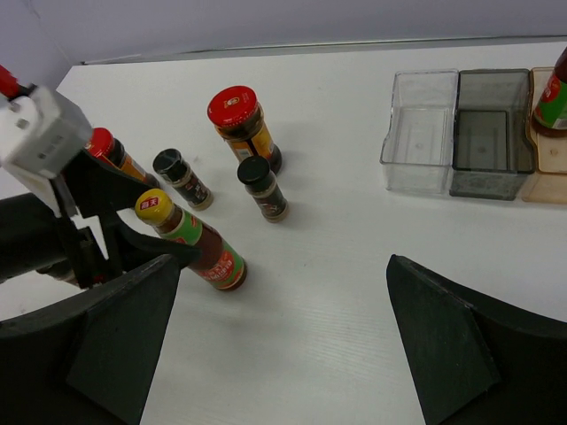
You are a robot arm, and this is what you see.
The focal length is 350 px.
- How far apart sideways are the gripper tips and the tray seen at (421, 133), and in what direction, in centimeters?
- It's 19.9 cm right.
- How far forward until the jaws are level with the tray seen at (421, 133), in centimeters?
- Close to 32.9 cm.
